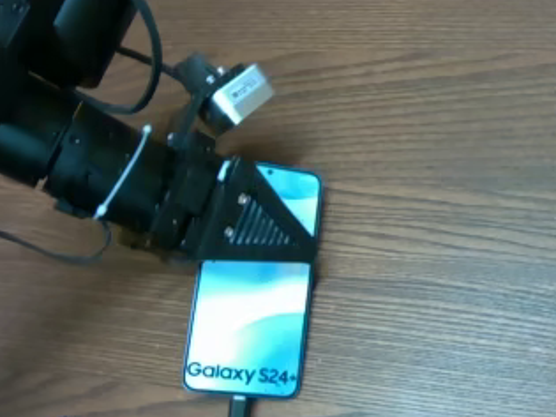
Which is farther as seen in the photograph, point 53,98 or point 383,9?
point 383,9

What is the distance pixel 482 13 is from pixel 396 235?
204 millimetres

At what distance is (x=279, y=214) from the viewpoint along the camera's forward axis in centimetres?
35.6

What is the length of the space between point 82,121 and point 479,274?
25.9 cm

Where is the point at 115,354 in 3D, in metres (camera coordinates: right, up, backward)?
(-0.115, -0.106, -0.435)

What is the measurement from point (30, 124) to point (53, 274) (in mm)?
195

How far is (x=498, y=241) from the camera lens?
379 mm

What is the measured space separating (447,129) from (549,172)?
0.083 metres

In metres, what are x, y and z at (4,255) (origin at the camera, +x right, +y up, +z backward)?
(-0.215, -0.039, -0.501)

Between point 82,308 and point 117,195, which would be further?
point 82,308

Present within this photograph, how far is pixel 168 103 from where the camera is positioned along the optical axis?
1.685 ft

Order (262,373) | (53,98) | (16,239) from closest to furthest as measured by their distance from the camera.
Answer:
(53,98), (262,373), (16,239)

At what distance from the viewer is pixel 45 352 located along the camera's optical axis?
45.4cm

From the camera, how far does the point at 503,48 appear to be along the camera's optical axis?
1.435 feet

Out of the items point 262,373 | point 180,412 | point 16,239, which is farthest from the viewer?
point 16,239

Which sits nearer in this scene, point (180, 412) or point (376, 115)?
point (180, 412)

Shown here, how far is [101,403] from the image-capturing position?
42.3 centimetres

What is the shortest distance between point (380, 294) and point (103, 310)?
21.0 cm

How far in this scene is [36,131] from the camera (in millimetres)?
317

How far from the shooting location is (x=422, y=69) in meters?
0.452

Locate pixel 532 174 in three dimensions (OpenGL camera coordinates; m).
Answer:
(0.182, 0.026, -0.390)

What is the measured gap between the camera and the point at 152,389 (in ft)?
1.362

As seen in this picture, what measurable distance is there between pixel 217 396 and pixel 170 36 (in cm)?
32.1
